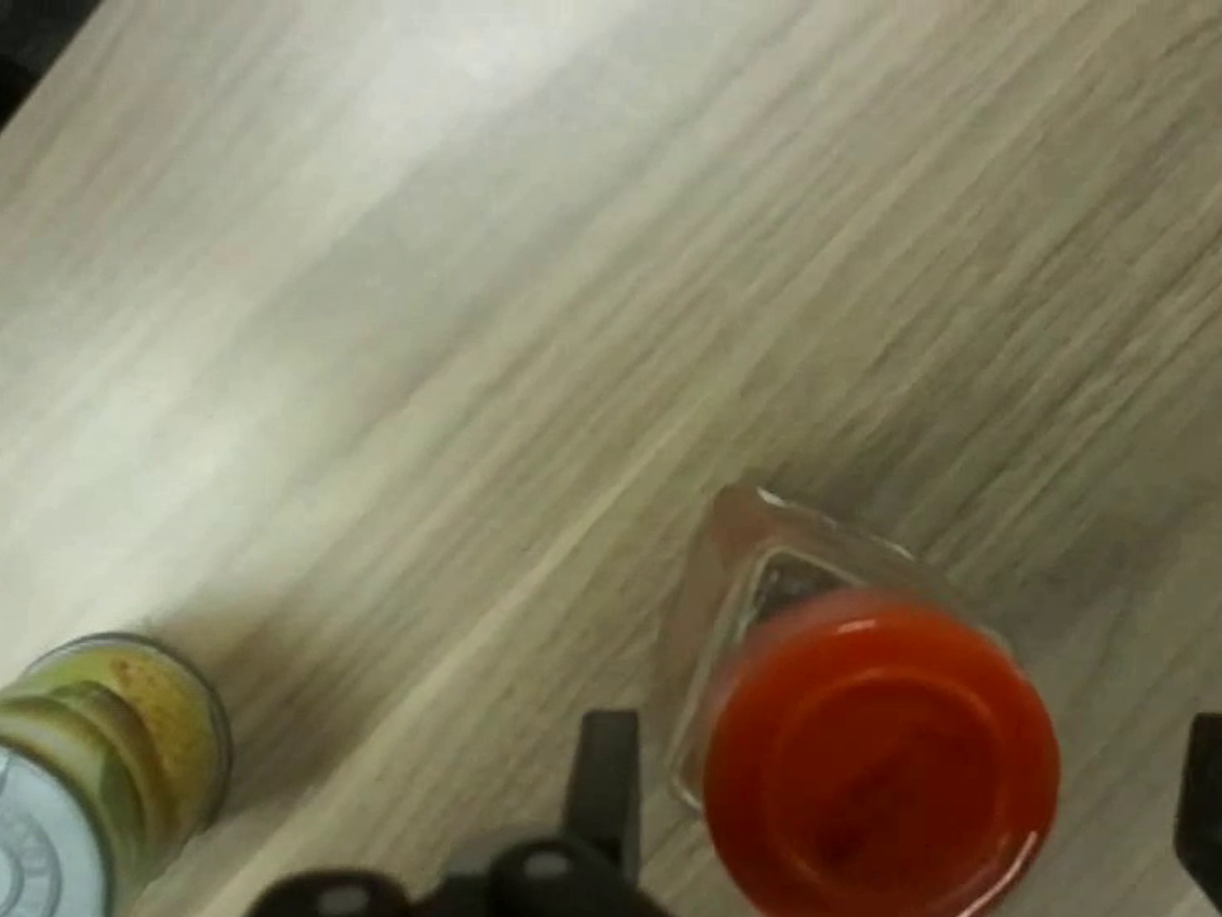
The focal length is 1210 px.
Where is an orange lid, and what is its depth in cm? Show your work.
Pixel: (881, 769)
Edge pixels: (711, 738), (1055, 812)
Span in pixels = √((1055 - 711)² + (812 - 738)²) = 352 px
True span ≈ 4.3 cm
Distance from the camera = focal length × true span / span in pixels = 1210 × 4.3 / 352 = 14.8 cm
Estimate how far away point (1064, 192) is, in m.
0.235
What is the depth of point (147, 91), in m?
0.224
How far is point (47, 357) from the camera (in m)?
0.233
